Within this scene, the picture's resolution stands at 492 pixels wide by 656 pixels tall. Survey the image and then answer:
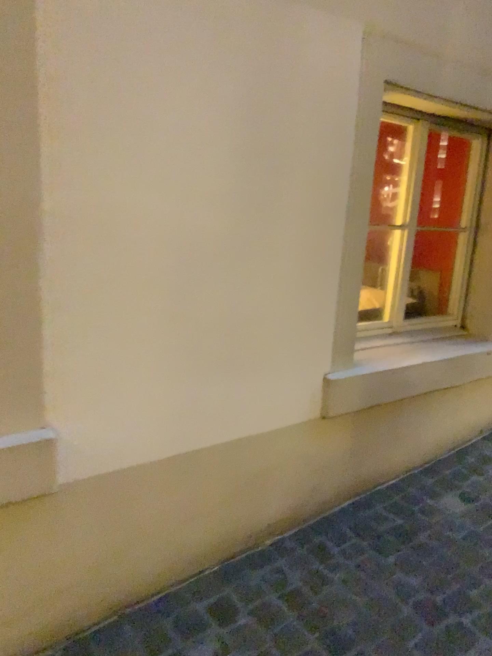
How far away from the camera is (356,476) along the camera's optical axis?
7.28ft

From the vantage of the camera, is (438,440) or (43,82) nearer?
(43,82)

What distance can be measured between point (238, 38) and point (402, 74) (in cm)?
73

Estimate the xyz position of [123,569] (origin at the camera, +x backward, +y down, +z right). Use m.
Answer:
(-1.64, 0.74, -0.37)

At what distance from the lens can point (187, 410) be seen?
5.45ft

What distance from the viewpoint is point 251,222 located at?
167cm

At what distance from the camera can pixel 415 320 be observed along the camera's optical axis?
2746 mm

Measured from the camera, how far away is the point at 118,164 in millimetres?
1382

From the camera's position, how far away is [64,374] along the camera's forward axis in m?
1.41

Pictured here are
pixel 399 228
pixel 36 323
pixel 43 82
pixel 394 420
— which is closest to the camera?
pixel 43 82

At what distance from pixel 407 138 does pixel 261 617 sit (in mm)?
1934

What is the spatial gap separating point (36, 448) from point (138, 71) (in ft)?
3.20

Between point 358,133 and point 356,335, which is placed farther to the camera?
point 356,335

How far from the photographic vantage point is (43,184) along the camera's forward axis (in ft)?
4.23

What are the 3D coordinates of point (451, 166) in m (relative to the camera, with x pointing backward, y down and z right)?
(-2.88, -0.81, 1.08)

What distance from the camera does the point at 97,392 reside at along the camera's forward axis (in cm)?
147

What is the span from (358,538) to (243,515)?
0.45m

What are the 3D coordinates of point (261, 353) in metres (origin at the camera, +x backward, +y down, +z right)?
(-1.80, 0.11, 0.05)

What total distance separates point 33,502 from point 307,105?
1400 millimetres

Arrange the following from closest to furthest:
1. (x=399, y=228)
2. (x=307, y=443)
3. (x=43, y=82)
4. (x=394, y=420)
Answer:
1. (x=43, y=82)
2. (x=307, y=443)
3. (x=394, y=420)
4. (x=399, y=228)

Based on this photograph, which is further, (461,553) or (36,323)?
(461,553)

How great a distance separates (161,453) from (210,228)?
2.25ft

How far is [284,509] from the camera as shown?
6.58 ft
